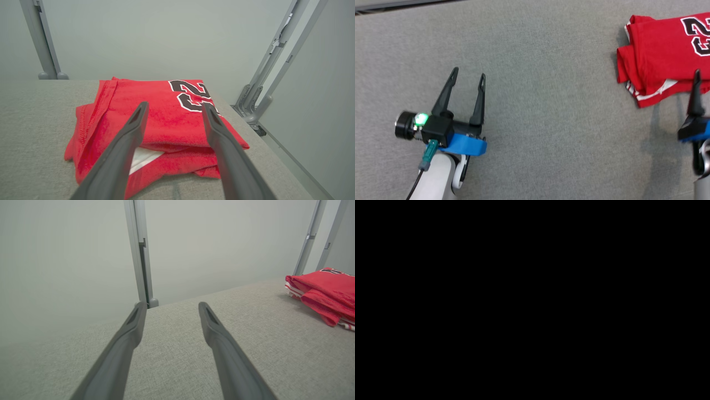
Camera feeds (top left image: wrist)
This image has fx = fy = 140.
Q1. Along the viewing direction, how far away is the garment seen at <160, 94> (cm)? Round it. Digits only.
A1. 21

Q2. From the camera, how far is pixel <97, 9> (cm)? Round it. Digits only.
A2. 48

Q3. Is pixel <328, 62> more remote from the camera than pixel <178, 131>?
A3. Yep.

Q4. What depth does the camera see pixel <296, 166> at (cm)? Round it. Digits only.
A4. 59

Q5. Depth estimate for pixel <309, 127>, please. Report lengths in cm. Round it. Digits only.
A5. 54

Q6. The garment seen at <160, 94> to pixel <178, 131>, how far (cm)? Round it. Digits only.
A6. 7

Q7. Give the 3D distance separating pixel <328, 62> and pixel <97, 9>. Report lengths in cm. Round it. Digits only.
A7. 87

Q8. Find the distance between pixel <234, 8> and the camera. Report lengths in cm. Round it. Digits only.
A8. 58

